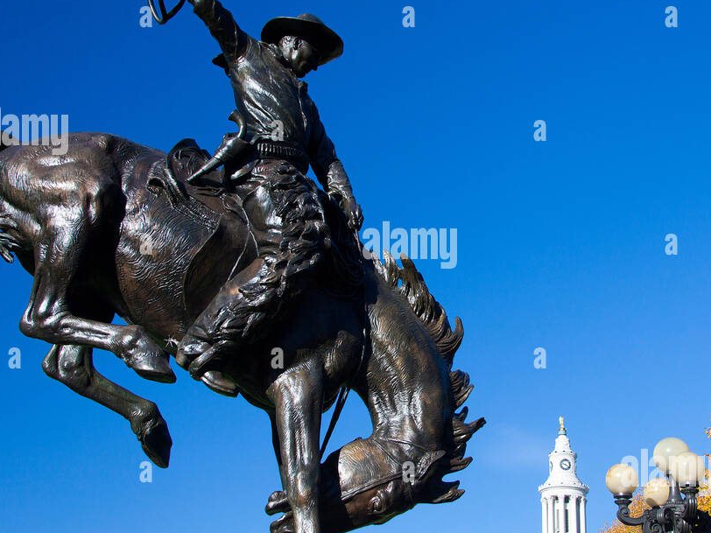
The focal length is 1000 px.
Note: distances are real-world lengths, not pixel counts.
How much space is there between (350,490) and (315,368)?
0.78 meters

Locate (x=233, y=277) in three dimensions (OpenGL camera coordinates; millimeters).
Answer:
(-756, -66, -6234)

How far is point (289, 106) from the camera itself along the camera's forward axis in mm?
6610

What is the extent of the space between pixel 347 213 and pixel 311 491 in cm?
193

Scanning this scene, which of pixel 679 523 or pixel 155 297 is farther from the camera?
pixel 679 523

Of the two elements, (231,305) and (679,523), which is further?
(679,523)

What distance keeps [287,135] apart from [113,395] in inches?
78.0

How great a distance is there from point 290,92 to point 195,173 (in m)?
0.87

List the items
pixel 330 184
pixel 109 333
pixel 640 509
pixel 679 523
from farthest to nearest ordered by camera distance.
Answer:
1. pixel 640 509
2. pixel 679 523
3. pixel 330 184
4. pixel 109 333

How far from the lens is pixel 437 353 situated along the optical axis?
6681 millimetres

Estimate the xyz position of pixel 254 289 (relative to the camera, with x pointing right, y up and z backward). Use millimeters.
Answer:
(-602, -137, -5989)

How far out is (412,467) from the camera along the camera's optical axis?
6189 mm

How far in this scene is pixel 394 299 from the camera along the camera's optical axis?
22.2 feet

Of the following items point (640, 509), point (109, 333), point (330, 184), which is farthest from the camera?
point (640, 509)

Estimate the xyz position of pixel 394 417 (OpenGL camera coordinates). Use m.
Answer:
(0.25, -0.98, -6.43)

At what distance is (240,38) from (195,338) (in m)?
2.02

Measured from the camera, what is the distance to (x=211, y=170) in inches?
251

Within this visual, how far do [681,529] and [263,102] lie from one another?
36.0ft

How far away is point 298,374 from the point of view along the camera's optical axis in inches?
242

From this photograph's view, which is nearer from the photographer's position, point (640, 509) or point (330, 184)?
point (330, 184)

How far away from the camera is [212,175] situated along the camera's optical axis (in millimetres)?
6443

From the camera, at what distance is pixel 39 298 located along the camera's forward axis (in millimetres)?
6038

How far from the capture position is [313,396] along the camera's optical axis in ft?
20.1
